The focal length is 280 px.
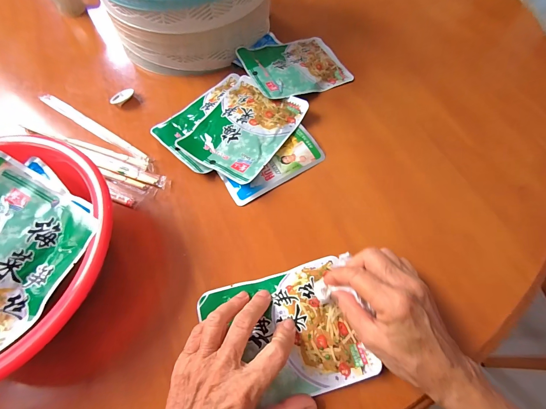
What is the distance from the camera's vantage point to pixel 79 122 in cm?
38.1

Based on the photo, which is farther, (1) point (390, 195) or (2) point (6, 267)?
(1) point (390, 195)

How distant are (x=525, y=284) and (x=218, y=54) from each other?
467 mm

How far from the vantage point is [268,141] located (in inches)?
13.91

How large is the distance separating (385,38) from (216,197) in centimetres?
39.4

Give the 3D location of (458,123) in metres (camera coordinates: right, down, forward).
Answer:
(0.249, -0.109, 0.379)

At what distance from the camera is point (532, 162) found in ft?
1.152

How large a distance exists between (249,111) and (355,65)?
0.196 m

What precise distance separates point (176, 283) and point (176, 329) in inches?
1.73

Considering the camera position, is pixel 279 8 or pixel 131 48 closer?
pixel 131 48

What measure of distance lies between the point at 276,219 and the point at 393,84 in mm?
273

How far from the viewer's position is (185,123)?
1.258 feet

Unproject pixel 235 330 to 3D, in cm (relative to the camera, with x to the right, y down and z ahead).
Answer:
(-3.1, 10.3, 22.9)

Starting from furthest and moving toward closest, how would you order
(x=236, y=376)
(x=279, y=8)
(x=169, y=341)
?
(x=279, y=8) → (x=169, y=341) → (x=236, y=376)

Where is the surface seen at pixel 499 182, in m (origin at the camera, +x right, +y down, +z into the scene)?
(0.274, -0.027, 0.340)

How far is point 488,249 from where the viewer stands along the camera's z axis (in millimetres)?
303

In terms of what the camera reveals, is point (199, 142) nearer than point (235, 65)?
Yes

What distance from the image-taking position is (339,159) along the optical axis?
1.166ft

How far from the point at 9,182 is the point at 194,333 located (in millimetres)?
217

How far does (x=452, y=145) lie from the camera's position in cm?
36.5

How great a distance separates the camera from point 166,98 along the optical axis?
0.415m

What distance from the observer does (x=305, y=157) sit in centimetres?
35.4

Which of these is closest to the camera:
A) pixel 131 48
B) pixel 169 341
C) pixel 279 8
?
pixel 169 341
